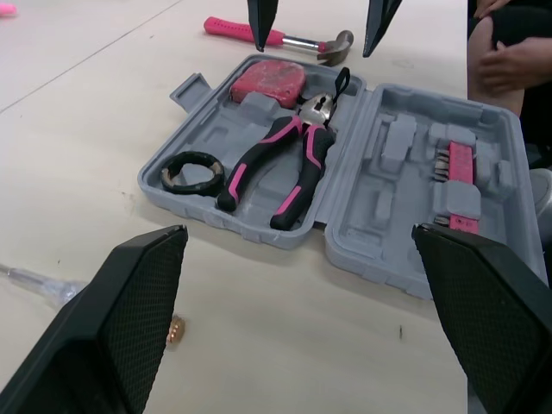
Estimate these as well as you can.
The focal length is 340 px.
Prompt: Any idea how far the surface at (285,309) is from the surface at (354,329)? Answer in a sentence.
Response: Between the surface at (285,309) and the surface at (354,329), the distance is 0.037 m.

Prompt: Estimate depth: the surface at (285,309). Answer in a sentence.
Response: As far as I can tell, the surface at (285,309) is 0.182 m from the camera.

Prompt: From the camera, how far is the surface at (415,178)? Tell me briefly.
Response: The surface at (415,178) is at a depth of 0.241 m.

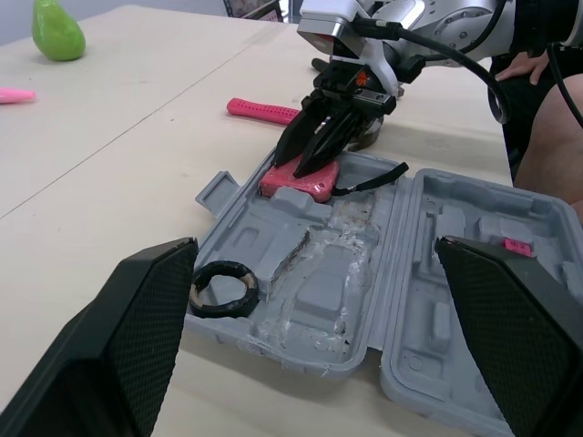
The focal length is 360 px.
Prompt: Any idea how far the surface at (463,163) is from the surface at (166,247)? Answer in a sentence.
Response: Between the surface at (463,163) and the surface at (166,247), the distance is 0.337 m.

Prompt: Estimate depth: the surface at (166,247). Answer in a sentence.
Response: As far as I can tell, the surface at (166,247) is 0.085 m from the camera.

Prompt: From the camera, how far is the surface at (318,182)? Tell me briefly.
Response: The surface at (318,182) is at a depth of 0.286 m.

